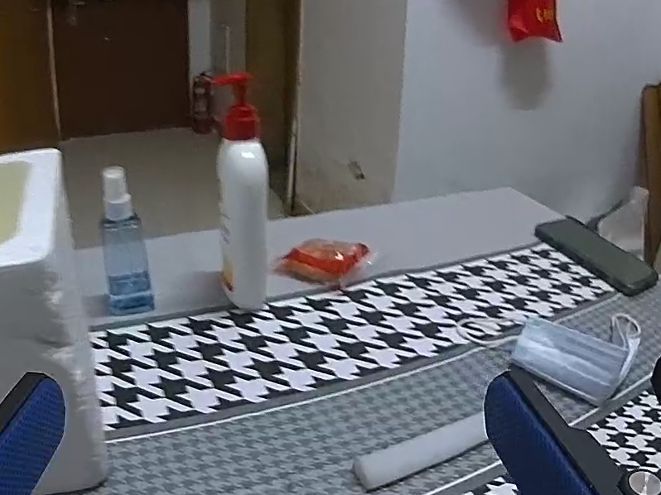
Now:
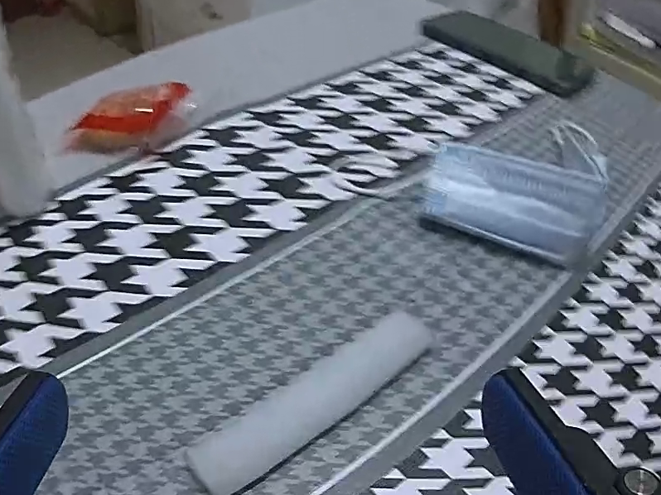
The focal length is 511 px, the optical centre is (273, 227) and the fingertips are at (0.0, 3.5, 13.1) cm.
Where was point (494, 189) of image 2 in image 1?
[558, 350]
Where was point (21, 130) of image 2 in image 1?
[263, 253]
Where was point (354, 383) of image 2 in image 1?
[455, 444]
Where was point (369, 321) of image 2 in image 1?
[468, 414]
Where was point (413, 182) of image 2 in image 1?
[508, 340]
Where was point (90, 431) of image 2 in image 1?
[291, 442]
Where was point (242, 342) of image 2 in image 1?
[392, 412]
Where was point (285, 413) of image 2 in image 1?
[413, 452]
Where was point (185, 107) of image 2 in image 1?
[365, 262]
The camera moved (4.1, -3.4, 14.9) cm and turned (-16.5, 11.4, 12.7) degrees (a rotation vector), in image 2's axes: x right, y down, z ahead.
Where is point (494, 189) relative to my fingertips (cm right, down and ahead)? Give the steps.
Match in image 1: (558, 350)
Lens distortion: too large to triangulate
Depth by eye: about 24.1 cm
Right of the camera: about 11.2 cm
Down from the camera: about -1.9 cm
From the fingertips = (right, down, depth) - fingertips = (11.2, -1.9, 24.1) - (0.0, 3.5, 13.1) = (11.2, -5.4, 11.0) cm
Between the fingers? no
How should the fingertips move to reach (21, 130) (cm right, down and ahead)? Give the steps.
Match in image 1: (263, 253)
Lens distortion: too large to triangulate
Depth by eye: about 25.7 cm
Right of the camera: about -14.0 cm
Down from the camera: about -5.4 cm
From the fingertips = (right, down, depth) - fingertips = (-14.0, -5.4, 25.7) - (0.0, 3.5, 13.1) = (-14.0, -8.9, 12.6) cm
Between the fingers? no
